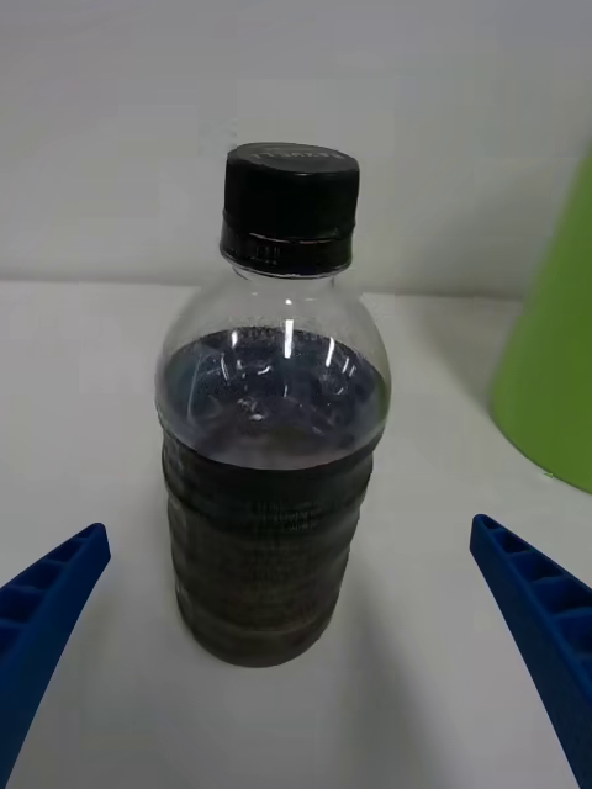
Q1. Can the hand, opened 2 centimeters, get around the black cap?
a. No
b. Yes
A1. a

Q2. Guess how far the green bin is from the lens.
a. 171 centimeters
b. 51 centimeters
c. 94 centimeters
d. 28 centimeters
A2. d

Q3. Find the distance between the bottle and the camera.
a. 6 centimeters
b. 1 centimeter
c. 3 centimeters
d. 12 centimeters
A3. d

